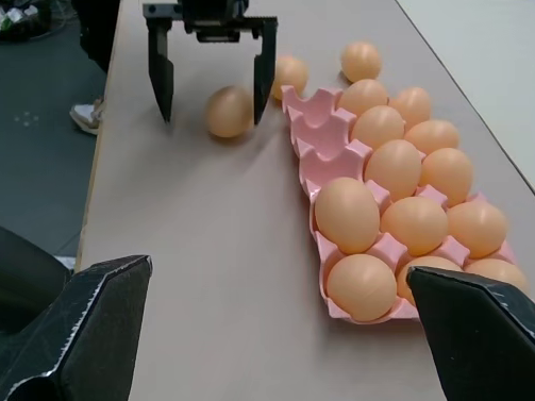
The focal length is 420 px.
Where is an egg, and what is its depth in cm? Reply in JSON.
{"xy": [361, 282], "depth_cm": 23.2}
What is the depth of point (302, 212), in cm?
31.5
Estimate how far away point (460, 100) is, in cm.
45.6
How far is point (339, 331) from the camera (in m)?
0.256
